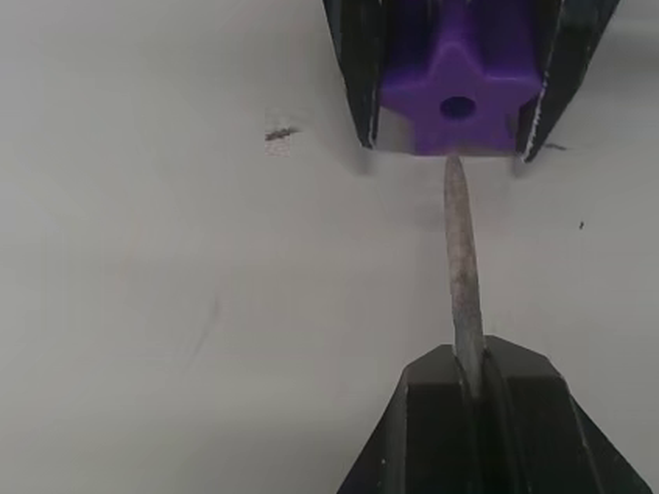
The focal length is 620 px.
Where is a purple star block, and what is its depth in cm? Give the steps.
Pixel: (461, 74)
Endpoints: (388, 49), (533, 49)
Apparent span = 533 - 388 = 145 px
True span ~ 2.8 cm
Depth = focal length * true span / apparent span = 620 * 2.8 / 145 = 12.0 cm
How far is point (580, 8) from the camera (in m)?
0.109
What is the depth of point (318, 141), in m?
0.141
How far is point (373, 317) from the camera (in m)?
0.123
